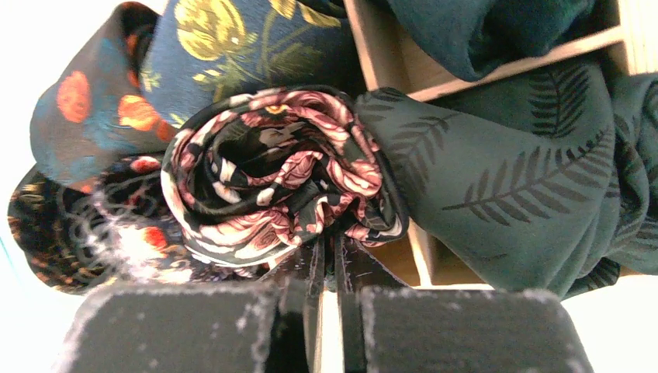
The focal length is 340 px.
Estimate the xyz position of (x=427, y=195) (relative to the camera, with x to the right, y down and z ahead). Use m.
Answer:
(0.028, 0.002, 0.098)

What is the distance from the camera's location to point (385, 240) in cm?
11.2

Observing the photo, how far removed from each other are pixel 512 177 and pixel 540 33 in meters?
0.037

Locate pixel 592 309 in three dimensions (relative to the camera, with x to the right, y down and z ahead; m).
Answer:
(0.126, 0.060, 0.160)

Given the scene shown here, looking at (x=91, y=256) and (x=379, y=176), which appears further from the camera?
(x=91, y=256)

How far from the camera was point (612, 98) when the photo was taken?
8.6 cm

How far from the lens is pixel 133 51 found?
0.416ft

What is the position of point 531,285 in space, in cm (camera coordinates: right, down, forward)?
(5.4, 2.7, 8.9)

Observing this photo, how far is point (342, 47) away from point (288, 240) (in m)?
0.068

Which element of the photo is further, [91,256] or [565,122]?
[91,256]

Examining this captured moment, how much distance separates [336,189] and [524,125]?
0.196ft

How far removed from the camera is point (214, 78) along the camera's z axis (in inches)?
4.25

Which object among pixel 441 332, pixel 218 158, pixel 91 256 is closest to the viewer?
pixel 441 332

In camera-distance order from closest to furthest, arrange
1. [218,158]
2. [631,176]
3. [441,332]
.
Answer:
[441,332]
[631,176]
[218,158]

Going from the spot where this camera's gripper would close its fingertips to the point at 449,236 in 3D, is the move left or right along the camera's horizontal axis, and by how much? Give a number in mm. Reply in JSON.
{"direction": "right", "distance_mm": 35}

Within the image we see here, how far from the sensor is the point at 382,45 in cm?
13.4

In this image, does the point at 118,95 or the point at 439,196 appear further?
the point at 118,95

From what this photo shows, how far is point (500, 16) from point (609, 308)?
152mm

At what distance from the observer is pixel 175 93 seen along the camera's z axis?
0.373 feet

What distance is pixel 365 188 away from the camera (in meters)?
0.107

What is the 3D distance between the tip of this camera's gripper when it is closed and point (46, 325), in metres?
0.504

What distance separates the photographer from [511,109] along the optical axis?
99 mm

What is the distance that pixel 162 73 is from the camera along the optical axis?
112 mm

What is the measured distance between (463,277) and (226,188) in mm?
96

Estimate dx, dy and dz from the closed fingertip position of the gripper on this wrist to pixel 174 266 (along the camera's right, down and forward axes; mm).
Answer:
(-73, 19, 5)

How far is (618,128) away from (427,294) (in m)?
0.083

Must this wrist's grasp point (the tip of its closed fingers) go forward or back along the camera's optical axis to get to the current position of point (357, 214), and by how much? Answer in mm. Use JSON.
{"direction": "back", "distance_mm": 38}
